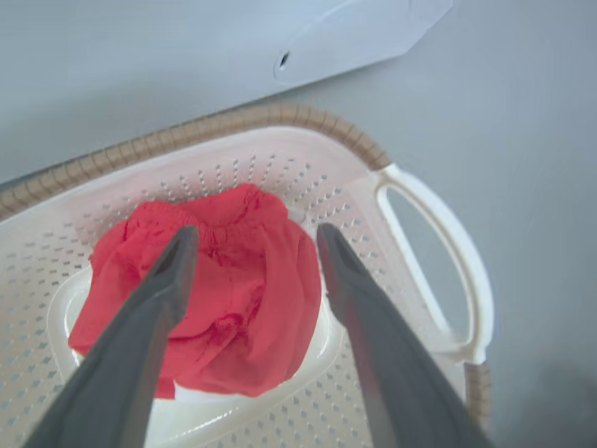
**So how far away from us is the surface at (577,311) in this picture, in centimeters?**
37.6

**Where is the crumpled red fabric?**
It is lying in the bottom of the white basket.

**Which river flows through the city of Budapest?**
The Danube

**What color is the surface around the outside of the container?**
Plain bluish grey

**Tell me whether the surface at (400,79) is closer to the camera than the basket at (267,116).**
no

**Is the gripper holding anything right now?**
No, its fingers are open with nothing held between them.

